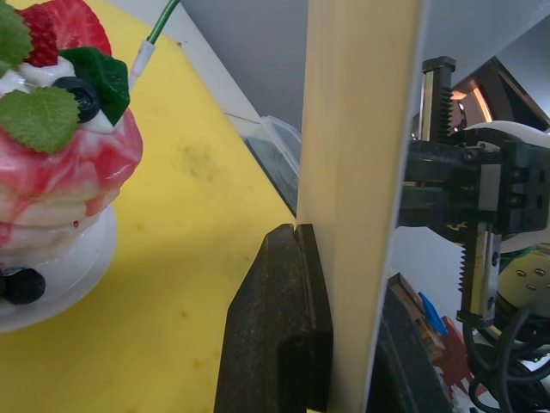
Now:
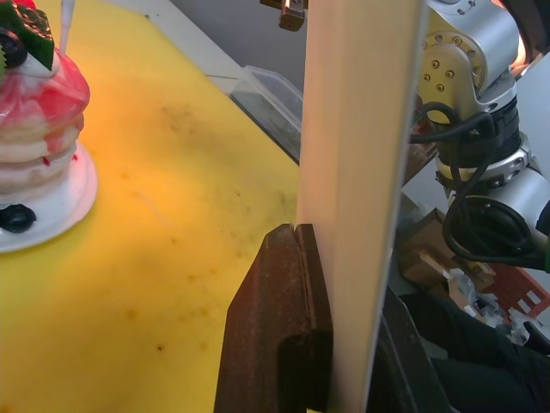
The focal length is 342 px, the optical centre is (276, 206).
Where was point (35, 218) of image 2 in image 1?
[45, 286]
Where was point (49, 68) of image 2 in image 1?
[113, 123]
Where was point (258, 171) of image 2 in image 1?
[266, 231]
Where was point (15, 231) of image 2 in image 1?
[21, 303]
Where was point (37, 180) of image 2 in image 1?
[58, 240]
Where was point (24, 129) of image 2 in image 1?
[70, 193]
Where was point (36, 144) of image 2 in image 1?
[75, 208]
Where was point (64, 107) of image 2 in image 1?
[117, 170]
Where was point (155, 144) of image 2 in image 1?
[174, 190]
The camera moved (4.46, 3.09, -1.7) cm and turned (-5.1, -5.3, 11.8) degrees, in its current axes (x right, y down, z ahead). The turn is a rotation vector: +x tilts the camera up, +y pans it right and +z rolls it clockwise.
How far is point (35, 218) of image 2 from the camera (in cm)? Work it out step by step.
Same point in image 1: (45, 286)
Lens distortion: small
Without the rotation = (45, 286) rotated by (5.1, 5.3, -11.8) degrees = (109, 290)
Parallax in x = 109 - 35 = 74 px
Pixels from centre = 109 - 276 = -167 px
Depth = (focal length * move right - pixels from centre * move ahead) / parallax = (342 * 4.46 - (-167) * (-1.7)) / 74 = (1525.32 - 283.9) / 74 = 1241.42 / 74 = 16.8 cm
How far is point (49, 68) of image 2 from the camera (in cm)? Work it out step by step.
Same point in image 1: (113, 123)
Lens distortion: small
Without the rotation = (113, 123) rotated by (5.1, 5.3, -11.8) degrees = (131, 126)
Parallax in x = 131 - 49 = 82 px
Pixels from centre = 131 - 276 = -145 px
Depth = (focal length * move right - pixels from centre * move ahead) / parallax = (342 * 4.46 - (-145) * (-1.7)) / 82 = (1525.32 - 246.5) / 82 = 1278.82 / 82 = 15.6 cm
